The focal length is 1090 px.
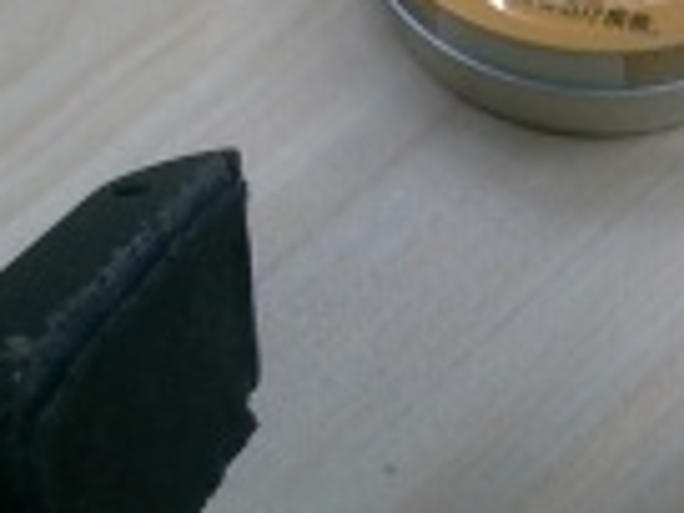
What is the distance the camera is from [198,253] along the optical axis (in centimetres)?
8.6

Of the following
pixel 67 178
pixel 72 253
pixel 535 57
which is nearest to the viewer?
pixel 72 253

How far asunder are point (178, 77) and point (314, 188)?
0.028 meters

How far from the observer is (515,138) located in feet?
0.503

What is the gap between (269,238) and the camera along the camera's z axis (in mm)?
155

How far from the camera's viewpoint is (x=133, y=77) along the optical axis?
16.9cm

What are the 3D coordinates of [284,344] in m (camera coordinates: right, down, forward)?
(-0.007, 0.011, 0.149)

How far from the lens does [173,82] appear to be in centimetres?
16.7

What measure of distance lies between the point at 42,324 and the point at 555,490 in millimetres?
80

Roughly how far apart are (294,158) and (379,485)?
1.87 inches

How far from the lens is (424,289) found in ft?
0.484

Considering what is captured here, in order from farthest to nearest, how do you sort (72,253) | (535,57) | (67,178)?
1. (67,178)
2. (535,57)
3. (72,253)

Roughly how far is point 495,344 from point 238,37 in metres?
0.062

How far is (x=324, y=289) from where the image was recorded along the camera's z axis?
0.150 m

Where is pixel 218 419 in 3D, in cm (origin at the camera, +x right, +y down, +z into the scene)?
(-0.9, 1.2, 9.1)

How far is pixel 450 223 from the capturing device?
150 mm

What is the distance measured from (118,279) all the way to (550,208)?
0.082m

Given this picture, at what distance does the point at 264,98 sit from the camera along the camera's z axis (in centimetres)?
16.3

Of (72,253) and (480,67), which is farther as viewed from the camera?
(480,67)

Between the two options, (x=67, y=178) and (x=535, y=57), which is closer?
(x=535, y=57)

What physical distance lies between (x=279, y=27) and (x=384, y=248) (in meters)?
0.040

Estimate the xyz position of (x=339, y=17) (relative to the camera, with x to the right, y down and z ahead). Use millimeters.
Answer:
(0, -36, 166)
